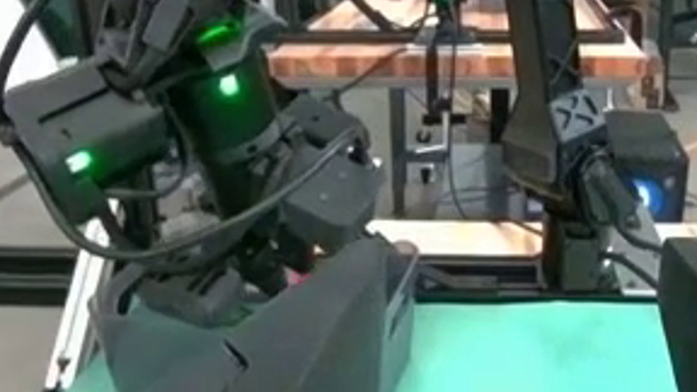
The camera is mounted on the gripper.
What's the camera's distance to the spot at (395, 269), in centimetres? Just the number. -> 53.4
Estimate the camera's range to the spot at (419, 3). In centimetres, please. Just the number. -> 183.4
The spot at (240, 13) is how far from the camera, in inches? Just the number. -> 16.9
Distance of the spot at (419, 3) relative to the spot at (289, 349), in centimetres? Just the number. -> 183.0
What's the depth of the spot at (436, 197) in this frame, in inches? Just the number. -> 99.7
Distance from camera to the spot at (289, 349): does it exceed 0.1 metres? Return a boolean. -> false
